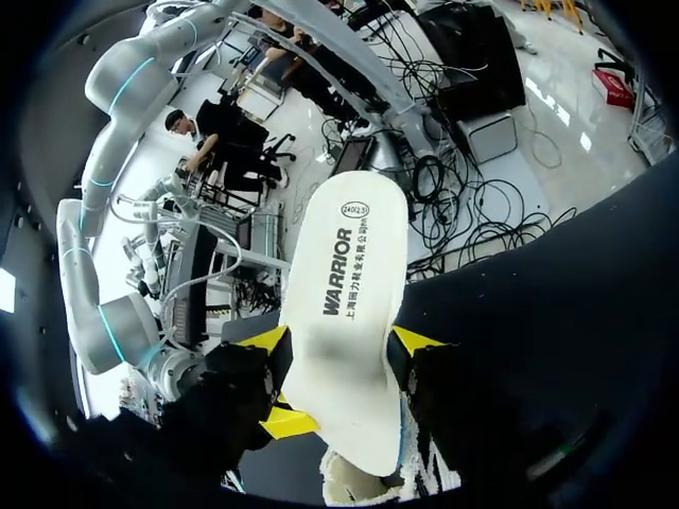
Operator: Would pixel x=205, y=133 be farther from the viewpoint than pixel x=394, y=138?
Robot: yes
Operator: how about pixel x=515, y=268, is it farther than 0.07 meters from the camera
Robot: yes
Operator: For this photo, is pixel x=331, y=169 or pixel x=267, y=380 closer to the camera?
Robot: pixel x=267, y=380
Operator: Give me the depth of pixel x=320, y=145. Report lengths in m.
Robot: 1.856 meters
Operator: From the camera, how far is pixel x=445, y=315? Report lengths in m.
Robot: 0.196 meters
Operator: How far off is pixel x=394, y=138 from pixel x=445, y=315? Report lengths in m.
Robot: 1.025 meters
